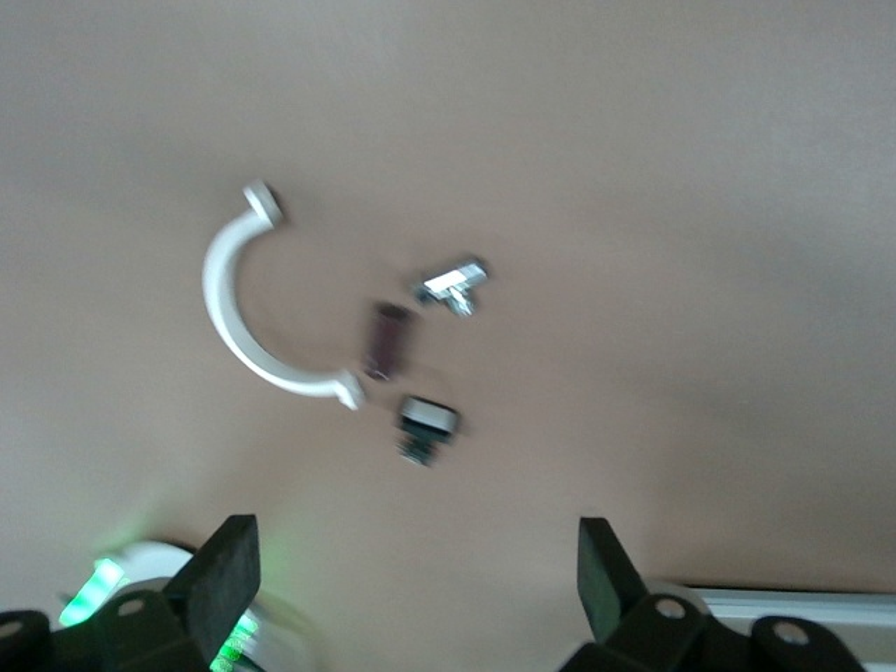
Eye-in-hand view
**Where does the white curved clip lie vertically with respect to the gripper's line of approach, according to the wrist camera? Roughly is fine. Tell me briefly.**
9cm up.

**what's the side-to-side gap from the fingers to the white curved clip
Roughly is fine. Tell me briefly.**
19cm to the left or so.

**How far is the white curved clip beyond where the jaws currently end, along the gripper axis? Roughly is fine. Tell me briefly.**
I'd say 30cm.

